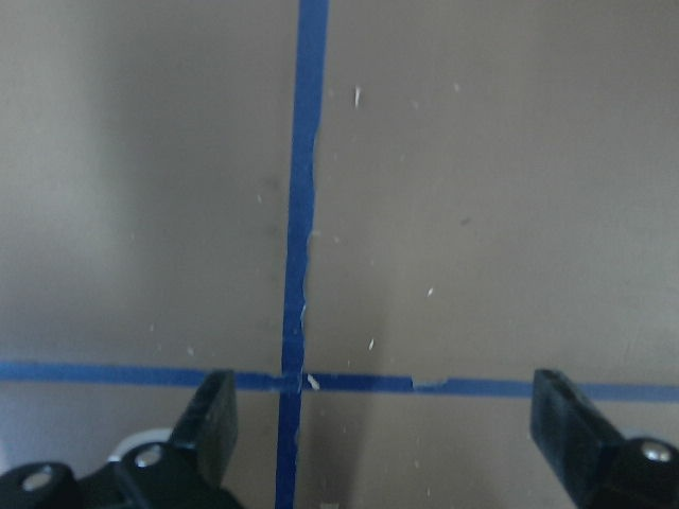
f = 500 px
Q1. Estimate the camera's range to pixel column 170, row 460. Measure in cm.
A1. approx. 9.7 centimetres

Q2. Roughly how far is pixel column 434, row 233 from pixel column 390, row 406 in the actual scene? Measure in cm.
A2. approx. 8.8 centimetres

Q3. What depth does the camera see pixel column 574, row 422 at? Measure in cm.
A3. approx. 11.5 centimetres

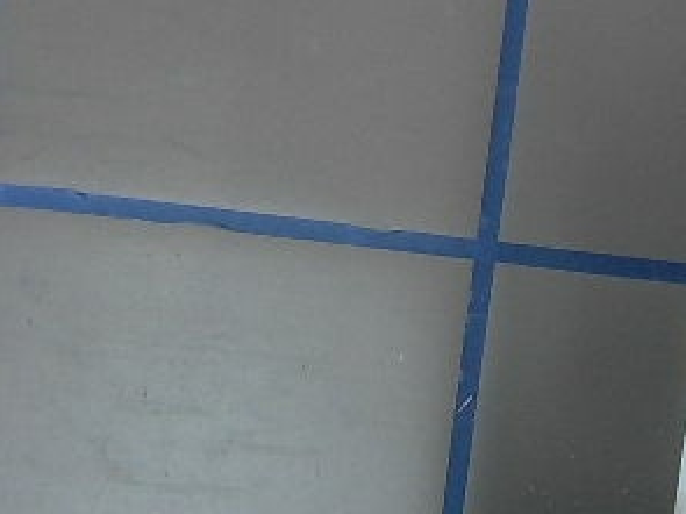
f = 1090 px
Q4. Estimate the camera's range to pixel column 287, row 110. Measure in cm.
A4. approx. 51.3 centimetres

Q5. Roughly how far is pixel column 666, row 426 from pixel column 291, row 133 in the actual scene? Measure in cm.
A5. approx. 22.2 centimetres

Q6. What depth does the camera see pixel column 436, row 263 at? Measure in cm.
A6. approx. 50.7 centimetres

